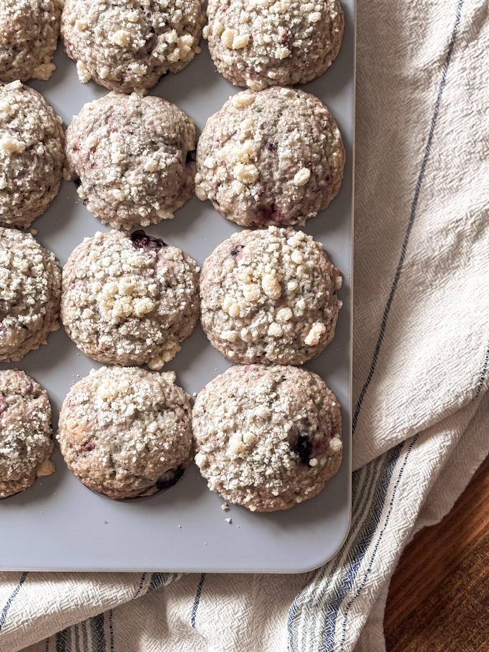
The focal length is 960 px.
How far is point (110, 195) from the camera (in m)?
0.496
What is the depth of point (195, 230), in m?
0.511
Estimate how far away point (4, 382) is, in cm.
50.1
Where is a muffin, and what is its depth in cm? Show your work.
Location: (267, 436)
Edges: (192, 419), (341, 452)
Apparent size = √((341 - 192)² + (452 - 419)²) = 153 px
Real size ≈ 7.8 cm
Distance = focal length × real size / apparent size = 960 × 7.8 / 153 = 48.9 cm
